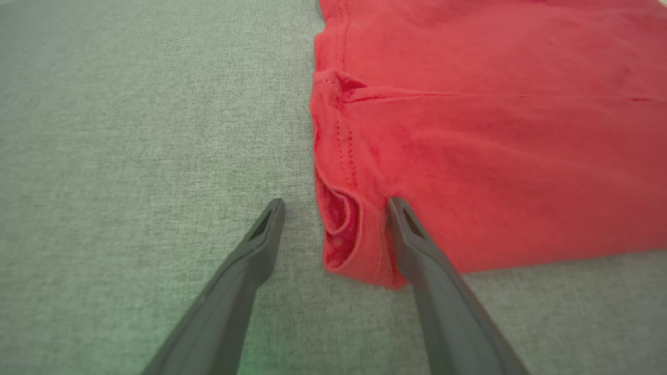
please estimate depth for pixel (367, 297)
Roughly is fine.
9 centimetres.

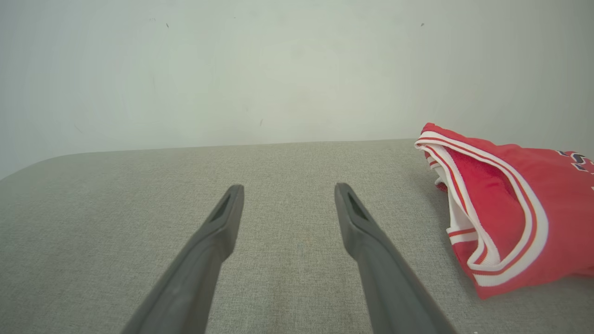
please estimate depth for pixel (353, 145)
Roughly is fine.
43 centimetres.

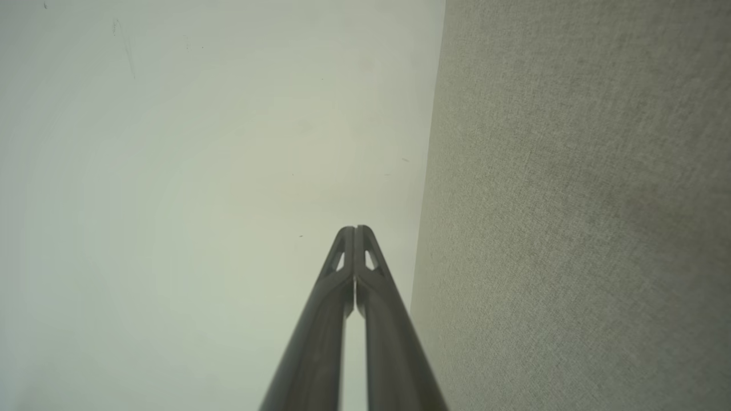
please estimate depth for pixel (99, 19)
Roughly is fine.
27 centimetres.

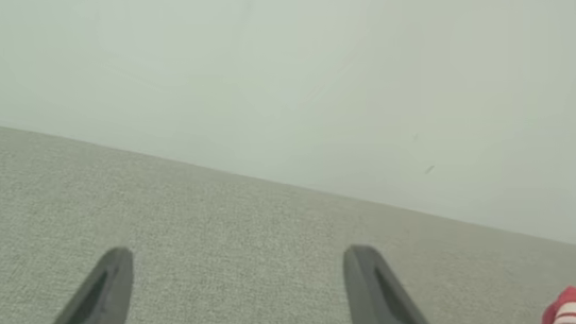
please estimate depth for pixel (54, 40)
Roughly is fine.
59 centimetres.

